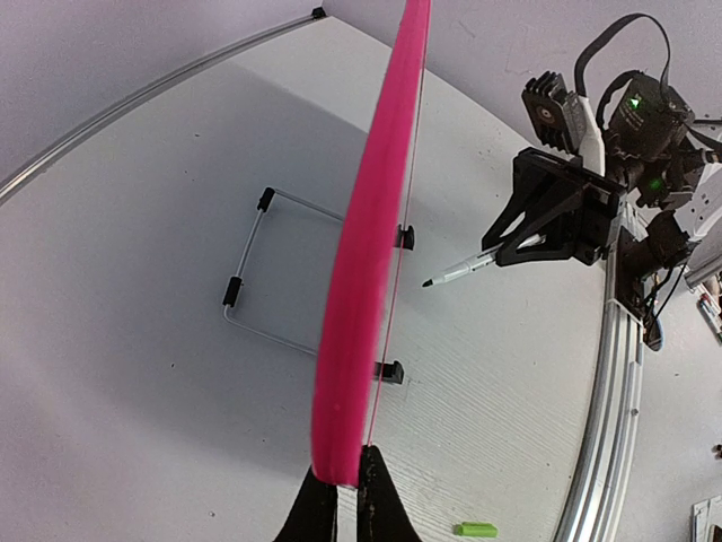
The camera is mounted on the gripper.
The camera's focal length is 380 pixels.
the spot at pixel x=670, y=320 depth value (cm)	55.9
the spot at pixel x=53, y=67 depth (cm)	30.0
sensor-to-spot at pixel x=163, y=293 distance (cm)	32.3
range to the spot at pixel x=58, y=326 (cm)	27.2
